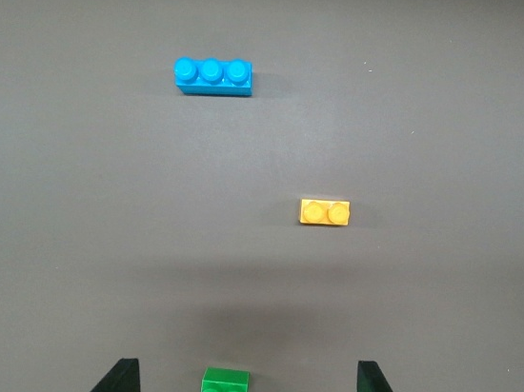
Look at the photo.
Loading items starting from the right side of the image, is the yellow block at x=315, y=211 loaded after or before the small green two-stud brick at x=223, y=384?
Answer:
before
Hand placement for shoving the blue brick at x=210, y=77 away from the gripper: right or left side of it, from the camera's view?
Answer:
right
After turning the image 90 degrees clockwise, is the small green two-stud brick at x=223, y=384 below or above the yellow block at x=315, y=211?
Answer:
above
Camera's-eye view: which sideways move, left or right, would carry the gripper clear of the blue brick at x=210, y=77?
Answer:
right
